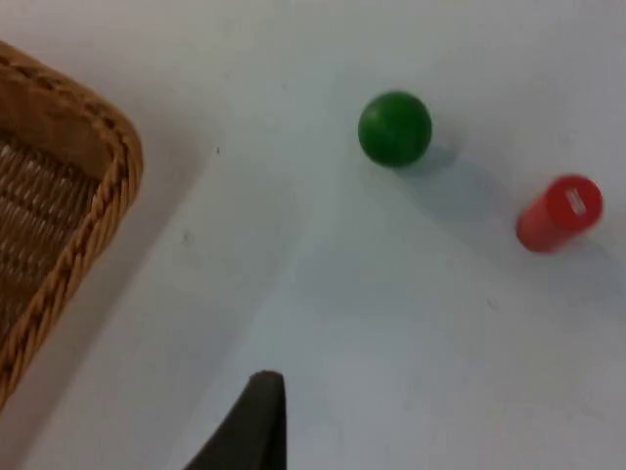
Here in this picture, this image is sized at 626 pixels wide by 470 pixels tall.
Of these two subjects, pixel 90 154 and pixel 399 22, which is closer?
pixel 90 154

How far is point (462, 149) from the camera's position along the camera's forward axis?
0.37 m

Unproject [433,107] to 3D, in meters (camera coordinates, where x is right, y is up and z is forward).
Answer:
(0.078, 0.093, 0.382)

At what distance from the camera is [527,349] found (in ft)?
1.13

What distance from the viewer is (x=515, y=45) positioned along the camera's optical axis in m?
0.39

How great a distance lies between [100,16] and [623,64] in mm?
346

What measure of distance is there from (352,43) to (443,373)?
0.22 metres

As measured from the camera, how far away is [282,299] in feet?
1.18

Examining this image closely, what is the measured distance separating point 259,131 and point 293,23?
0.08m

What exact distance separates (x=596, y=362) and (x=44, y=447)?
12.56 inches

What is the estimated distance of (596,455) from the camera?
1.079 feet

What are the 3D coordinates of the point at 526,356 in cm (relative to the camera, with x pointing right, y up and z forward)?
(12.3, -6.0, 34.3)

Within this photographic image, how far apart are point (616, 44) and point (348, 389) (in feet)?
0.91

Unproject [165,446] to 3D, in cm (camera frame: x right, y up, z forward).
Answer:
(-8.4, -11.1, 34.4)

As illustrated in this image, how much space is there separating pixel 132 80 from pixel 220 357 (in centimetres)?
19.3

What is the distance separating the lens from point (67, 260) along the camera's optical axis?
29.3cm

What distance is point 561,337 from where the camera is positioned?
34.5 centimetres

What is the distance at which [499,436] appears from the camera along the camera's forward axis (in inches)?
13.16

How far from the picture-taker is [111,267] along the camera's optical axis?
0.37 metres

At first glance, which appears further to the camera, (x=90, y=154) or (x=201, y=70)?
(x=201, y=70)
